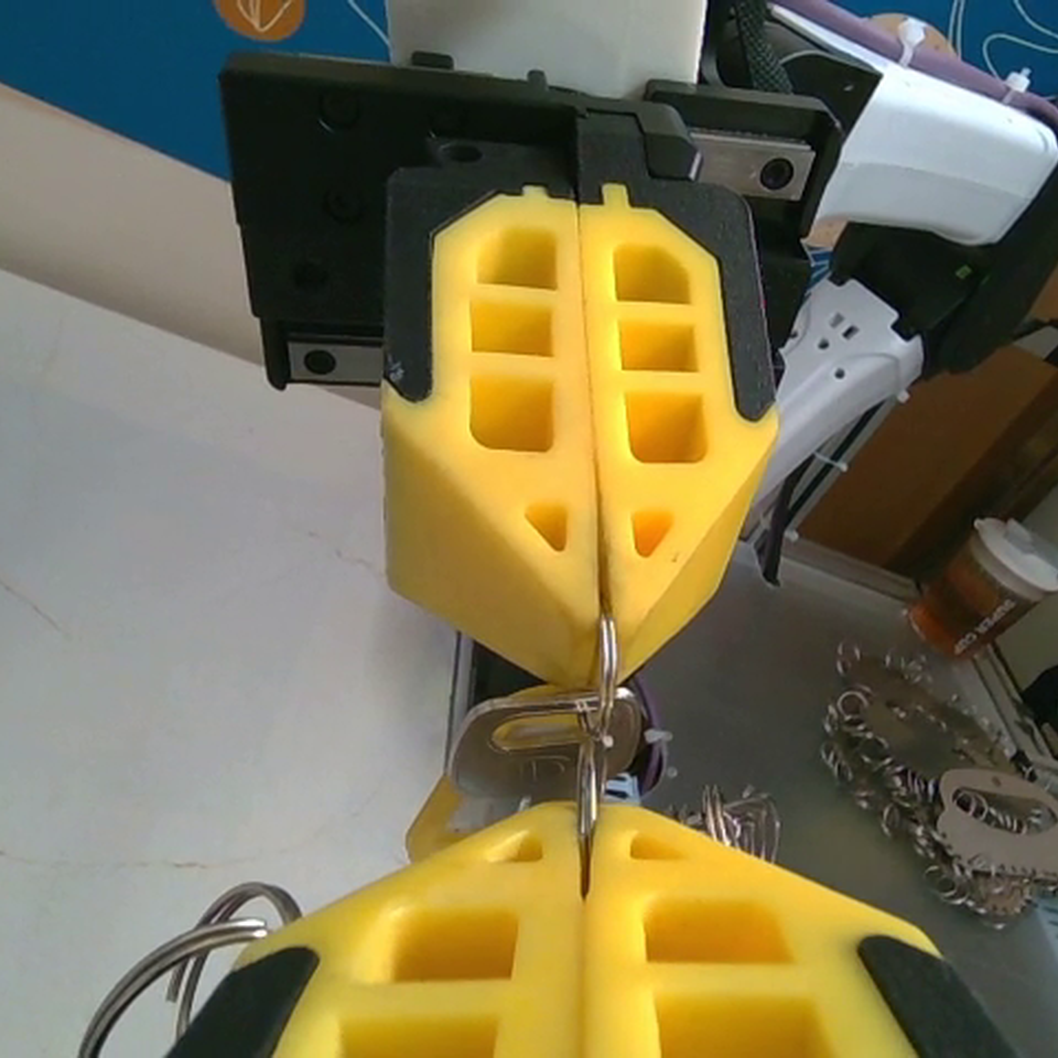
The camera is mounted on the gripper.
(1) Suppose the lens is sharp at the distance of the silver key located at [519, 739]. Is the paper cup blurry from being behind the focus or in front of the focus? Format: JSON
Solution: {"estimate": "behind the focus"}
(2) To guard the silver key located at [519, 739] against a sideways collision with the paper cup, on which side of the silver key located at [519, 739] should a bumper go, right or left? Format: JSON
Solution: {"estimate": "right"}
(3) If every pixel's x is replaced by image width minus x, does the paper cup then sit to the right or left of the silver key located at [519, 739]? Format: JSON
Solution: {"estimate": "left"}
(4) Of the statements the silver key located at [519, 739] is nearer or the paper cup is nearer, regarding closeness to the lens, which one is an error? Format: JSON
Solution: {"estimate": "the paper cup is nearer"}
